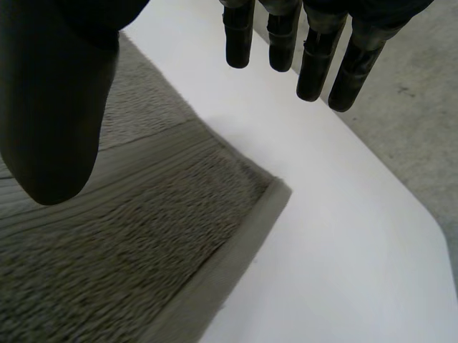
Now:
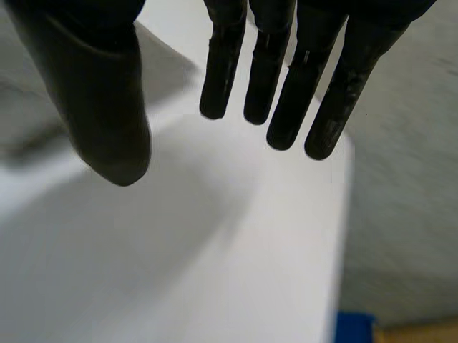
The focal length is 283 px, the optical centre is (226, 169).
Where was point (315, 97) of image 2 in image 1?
[391, 172]
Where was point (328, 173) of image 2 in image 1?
[431, 287]
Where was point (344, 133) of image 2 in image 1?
[430, 215]
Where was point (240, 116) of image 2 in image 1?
[330, 235]
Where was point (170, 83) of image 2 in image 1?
[252, 212]
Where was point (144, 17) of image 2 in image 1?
[216, 120]
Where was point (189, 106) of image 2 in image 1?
[276, 241]
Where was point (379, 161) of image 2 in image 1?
out of view
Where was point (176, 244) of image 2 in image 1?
out of view
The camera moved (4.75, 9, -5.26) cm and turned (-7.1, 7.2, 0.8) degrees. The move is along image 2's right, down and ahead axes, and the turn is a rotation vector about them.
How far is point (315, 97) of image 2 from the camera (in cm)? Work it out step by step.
In image 1: (391, 172)
Lens distortion: small
Corrected for the turn = (391, 172) rotated by (7.1, -7.2, -0.8) degrees = (347, 136)
Shift in y = 136 - 97 = 39 px
Pixels from centre = 136 - 169 = -33 px
Depth = (focal length · move down - pixels from centre · move ahead) / shift = (283 · 9 - (-33) · (-5.26)) / 39 = (2547 - 173.58) / 39 = 2373.42 / 39 = 60.9 cm
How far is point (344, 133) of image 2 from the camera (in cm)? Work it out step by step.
In image 1: (430, 215)
Lens distortion: small
Corrected for the turn = (430, 215) rotated by (7.1, -7.2, -0.8) degrees = (379, 175)
Shift in y = 175 - 133 = 42 px
Pixels from centre = 175 - 169 = 6 px
Depth = (focal length · move down - pixels from centre · move ahead) / shift = (283 · 9 - 6 · (-5.26)) / 42 = (2547 - (-31.56)) / 42 = 2578.56 / 42 = 61.4 cm
